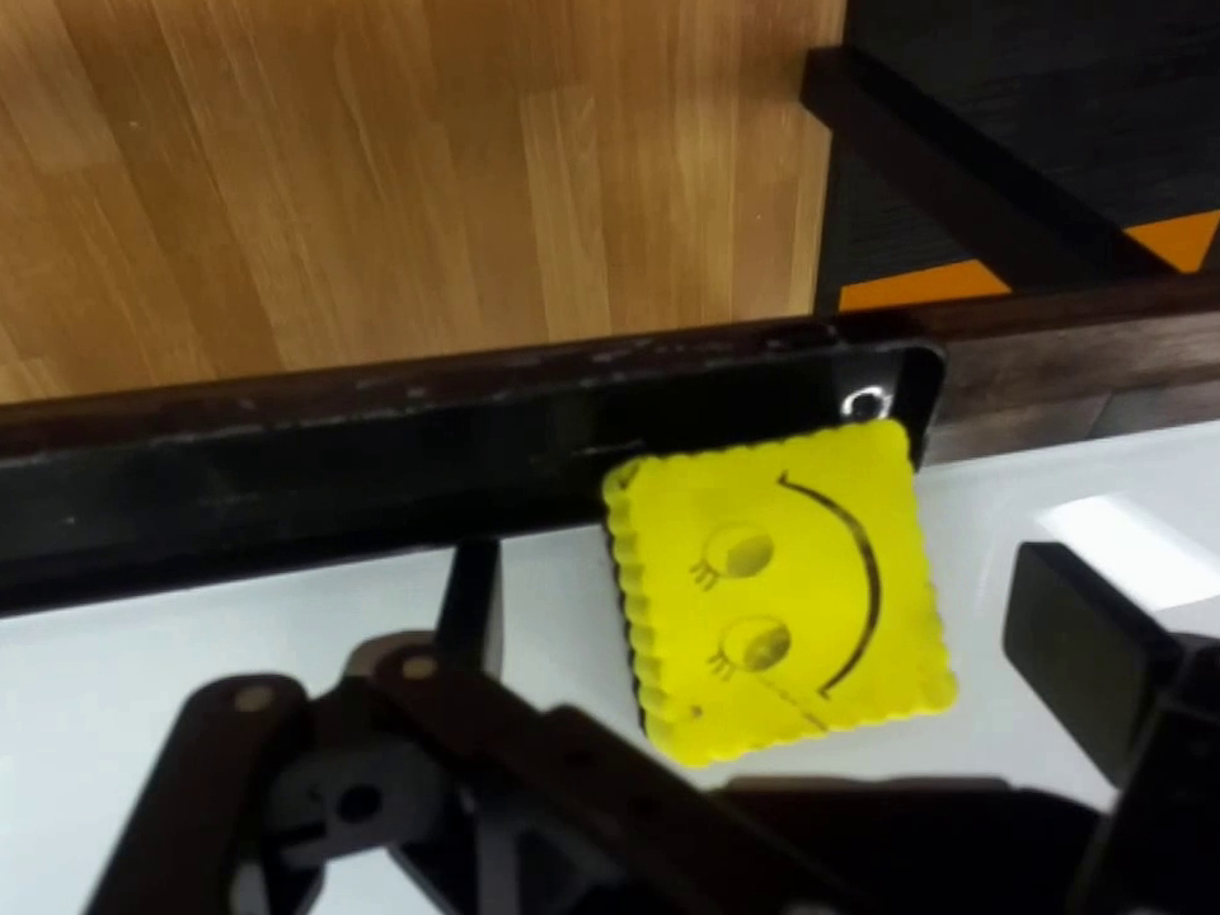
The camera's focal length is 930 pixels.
Input: is the duster over 3 cm wide
Return a boolean.
Output: true
Input: Let me check the distance from the duster at (783, 604) to the sloping board at (64, 672). (in centimetres) Tell me briefly.
Output: Best guess: 12.4 cm.
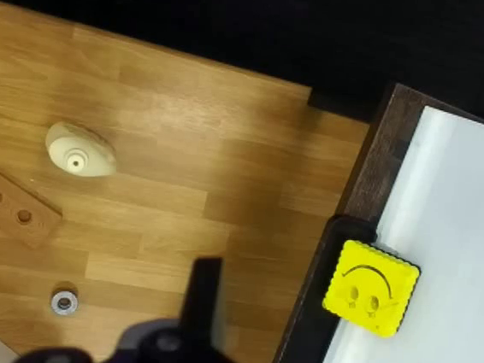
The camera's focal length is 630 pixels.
Input: is the yellow duster over 4 cm wide
Return a boolean.
Output: true
